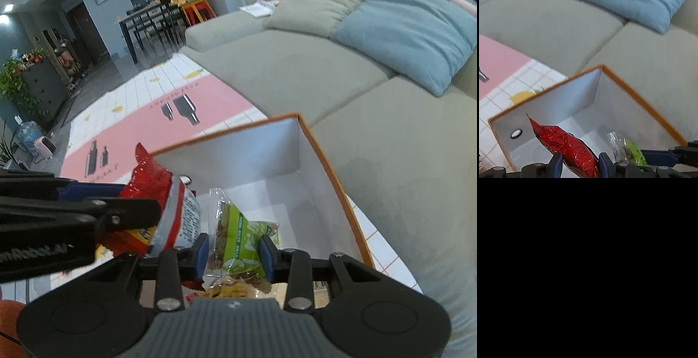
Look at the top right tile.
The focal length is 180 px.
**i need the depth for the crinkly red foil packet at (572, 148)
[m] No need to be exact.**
0.13

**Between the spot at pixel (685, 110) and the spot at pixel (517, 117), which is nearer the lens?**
spot at pixel (517, 117)

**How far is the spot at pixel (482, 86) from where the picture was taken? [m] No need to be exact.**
0.40

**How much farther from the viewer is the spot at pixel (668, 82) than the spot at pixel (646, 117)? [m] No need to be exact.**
0.20

